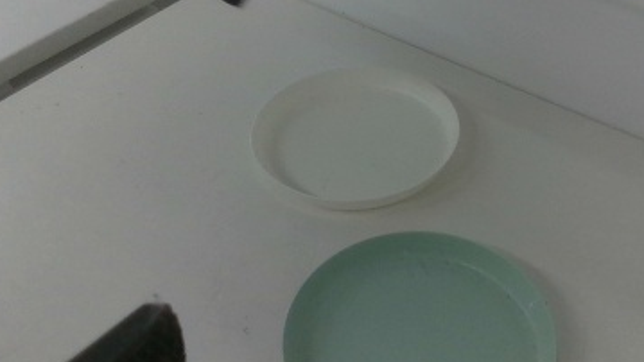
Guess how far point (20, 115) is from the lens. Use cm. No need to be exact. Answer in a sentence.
Measured from the camera, point (20, 115) is 78 centimeters away.
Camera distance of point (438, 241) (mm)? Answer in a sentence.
In this image, the depth of point (438, 241) is roughly 613 millimeters.
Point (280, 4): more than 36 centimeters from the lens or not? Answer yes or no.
yes
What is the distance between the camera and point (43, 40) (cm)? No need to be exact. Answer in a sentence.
The camera is separated from point (43, 40) by 87 centimeters.
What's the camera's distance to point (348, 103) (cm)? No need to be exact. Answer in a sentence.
Point (348, 103) has a depth from the camera of 76 centimeters.
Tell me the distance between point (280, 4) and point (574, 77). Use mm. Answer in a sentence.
The vector from point (280, 4) to point (574, 77) has a length of 349 millimeters.
